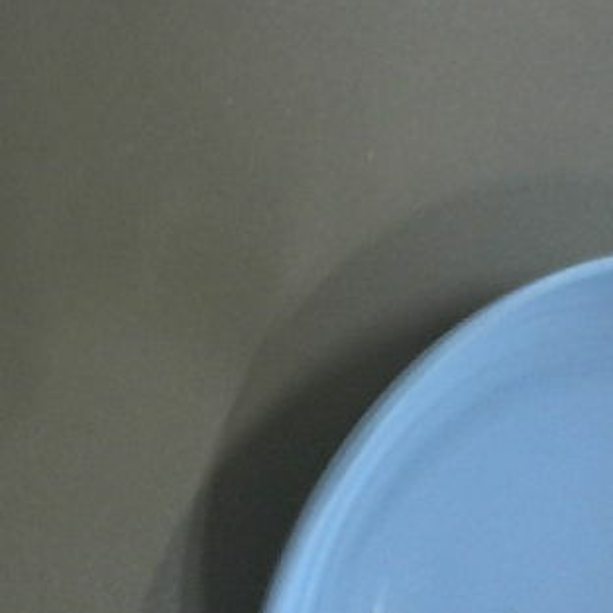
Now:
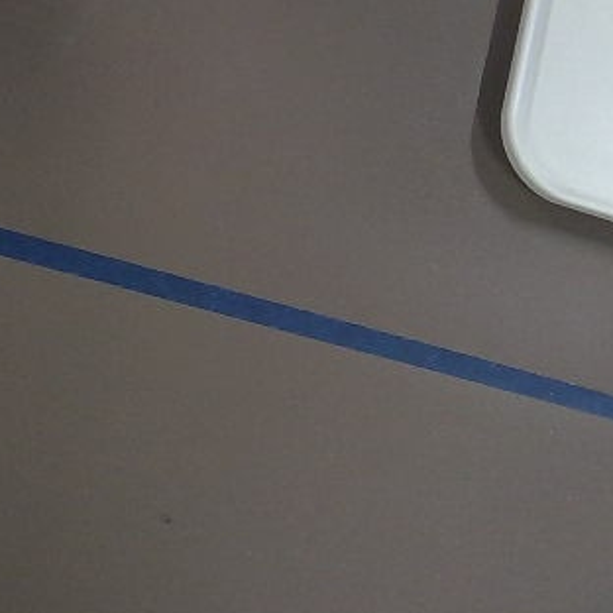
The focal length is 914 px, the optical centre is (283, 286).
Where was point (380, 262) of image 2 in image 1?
out of view
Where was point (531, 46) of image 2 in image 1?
out of view
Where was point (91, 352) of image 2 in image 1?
out of view
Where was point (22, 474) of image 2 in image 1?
out of view
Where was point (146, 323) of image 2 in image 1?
out of view
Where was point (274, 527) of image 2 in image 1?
out of view
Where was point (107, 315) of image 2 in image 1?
out of view
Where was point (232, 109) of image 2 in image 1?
out of view
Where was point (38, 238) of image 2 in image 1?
out of view
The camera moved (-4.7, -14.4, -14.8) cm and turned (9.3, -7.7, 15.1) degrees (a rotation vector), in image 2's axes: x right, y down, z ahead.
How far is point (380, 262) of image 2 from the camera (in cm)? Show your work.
Same point in image 1: out of view, so can't triangulate
Depth ≈ 36.2 cm
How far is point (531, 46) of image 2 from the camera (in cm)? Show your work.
Same point in image 1: out of view, so can't triangulate
Depth ≈ 38.6 cm
